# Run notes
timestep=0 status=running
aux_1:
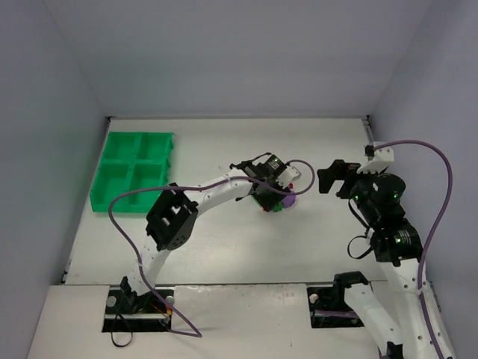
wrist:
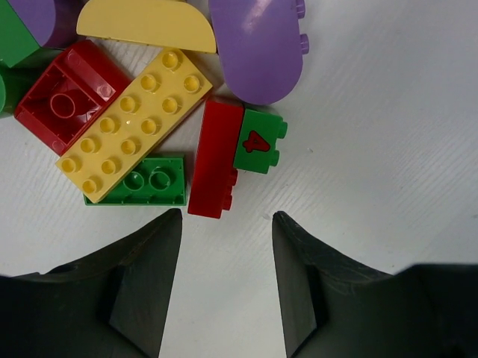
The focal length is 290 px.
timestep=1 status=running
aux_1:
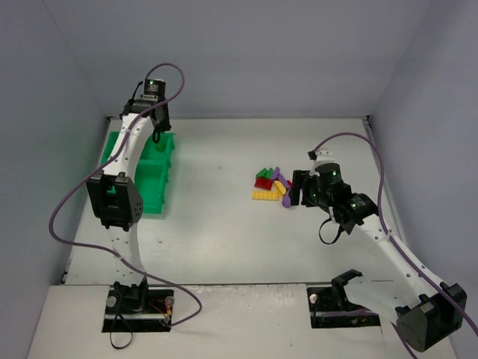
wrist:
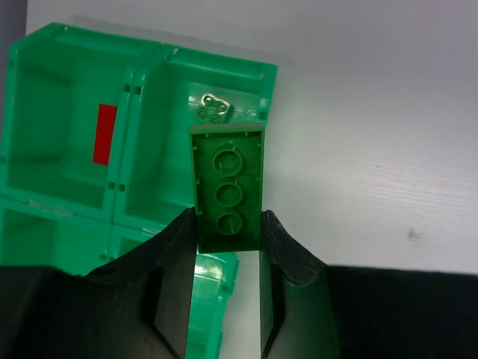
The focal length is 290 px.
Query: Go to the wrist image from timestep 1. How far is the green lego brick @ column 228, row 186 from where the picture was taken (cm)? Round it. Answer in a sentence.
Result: The z-distance from the camera to the green lego brick @ column 228, row 186 is 13 cm.
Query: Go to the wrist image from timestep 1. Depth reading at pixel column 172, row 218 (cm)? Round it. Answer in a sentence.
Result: The estimated depth of pixel column 172, row 218 from the camera is 30 cm.
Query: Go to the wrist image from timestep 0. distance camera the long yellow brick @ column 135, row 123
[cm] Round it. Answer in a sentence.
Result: The long yellow brick @ column 135, row 123 lies at roughly 16 cm from the camera.
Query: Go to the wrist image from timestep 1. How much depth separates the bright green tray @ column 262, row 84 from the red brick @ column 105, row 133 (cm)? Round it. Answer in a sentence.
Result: Relative to the camera, the red brick @ column 105, row 133 is deeper than the bright green tray @ column 262, row 84 by 5 cm.
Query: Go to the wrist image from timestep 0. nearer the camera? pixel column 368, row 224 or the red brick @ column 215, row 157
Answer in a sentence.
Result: Measured from the camera, the closer of pixel column 368, row 224 and the red brick @ column 215, row 157 is the red brick @ column 215, row 157.
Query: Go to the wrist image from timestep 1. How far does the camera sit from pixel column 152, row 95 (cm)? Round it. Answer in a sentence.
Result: The distance between the lens and pixel column 152, row 95 is 28 cm.
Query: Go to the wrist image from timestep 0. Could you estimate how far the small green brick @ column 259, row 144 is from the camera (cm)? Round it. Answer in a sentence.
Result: The small green brick @ column 259, row 144 is at a depth of 15 cm.
